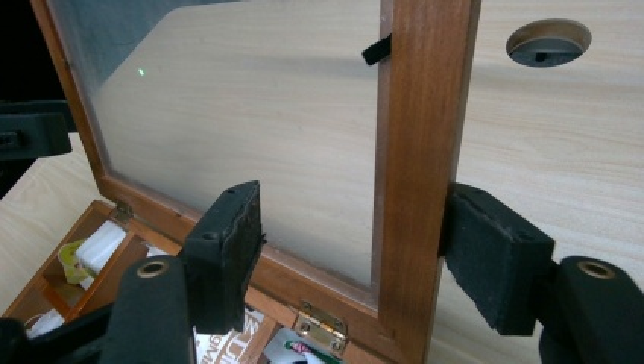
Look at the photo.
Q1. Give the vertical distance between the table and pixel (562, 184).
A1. 0 millimeters.

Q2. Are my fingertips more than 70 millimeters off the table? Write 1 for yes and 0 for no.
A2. 1.

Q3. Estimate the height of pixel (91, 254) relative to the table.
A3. 48 millimeters.

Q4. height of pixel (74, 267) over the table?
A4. 37 millimeters.

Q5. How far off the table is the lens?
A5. 192 millimeters.

